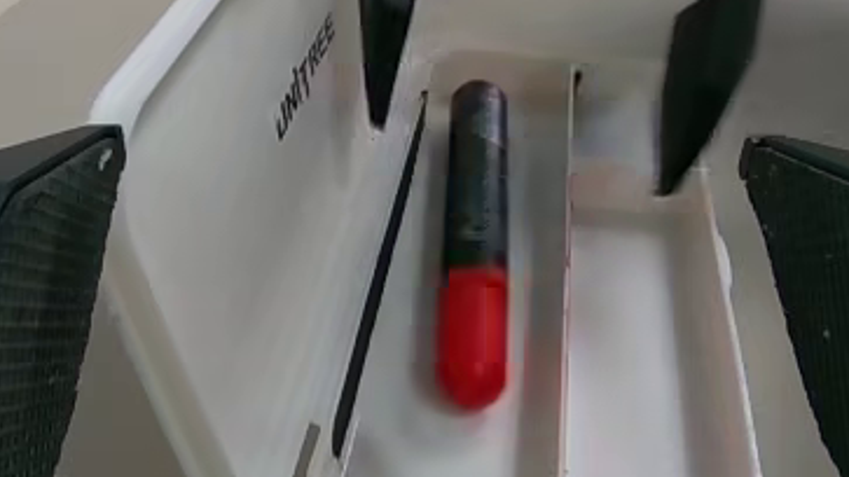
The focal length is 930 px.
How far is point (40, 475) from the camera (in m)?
0.077
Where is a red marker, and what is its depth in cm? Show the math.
Position in the image: (473, 244)
Edges: (443, 244), (508, 246)
Apparent span = sqrt((508 - 443)^2 + (246 - 244)^2) = 65 px
Actual span: about 1.7 cm
Depth = focal length * actual span / apparent span = 930 * 1.7 / 65 = 24.3 cm
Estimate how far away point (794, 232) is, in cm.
9.2
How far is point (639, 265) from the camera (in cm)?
24.9
